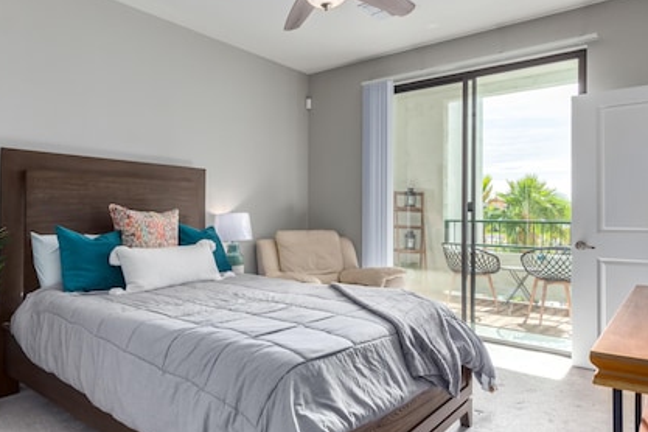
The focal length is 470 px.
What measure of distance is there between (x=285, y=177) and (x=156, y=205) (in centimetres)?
178

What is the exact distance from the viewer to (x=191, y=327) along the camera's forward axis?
1.82m

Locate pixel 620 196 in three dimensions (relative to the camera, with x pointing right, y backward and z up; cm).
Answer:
(199, -356, 13)

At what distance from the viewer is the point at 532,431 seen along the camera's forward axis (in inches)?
102

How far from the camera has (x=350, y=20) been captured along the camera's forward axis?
3847mm

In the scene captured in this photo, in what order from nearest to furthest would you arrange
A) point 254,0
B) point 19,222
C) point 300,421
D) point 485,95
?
1. point 300,421
2. point 19,222
3. point 254,0
4. point 485,95

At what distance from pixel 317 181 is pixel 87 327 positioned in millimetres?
3486

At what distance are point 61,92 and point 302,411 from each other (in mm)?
2716

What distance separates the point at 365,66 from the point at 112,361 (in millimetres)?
3923

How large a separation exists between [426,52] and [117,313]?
367 centimetres

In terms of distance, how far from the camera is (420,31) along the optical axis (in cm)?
416

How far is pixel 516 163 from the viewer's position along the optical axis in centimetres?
455

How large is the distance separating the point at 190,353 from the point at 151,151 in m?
2.35

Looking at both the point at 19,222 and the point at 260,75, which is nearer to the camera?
the point at 19,222

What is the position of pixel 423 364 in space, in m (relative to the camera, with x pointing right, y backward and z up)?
(0.39, -2.02, -0.61)

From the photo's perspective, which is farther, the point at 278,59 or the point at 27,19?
the point at 278,59

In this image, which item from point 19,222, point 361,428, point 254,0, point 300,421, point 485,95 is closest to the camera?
point 300,421

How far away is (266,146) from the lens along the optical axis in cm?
474

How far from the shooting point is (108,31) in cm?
325

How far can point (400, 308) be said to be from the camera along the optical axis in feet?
7.30

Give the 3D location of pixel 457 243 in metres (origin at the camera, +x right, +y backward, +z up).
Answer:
(1.21, -4.64, -0.25)

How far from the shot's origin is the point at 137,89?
3477 millimetres
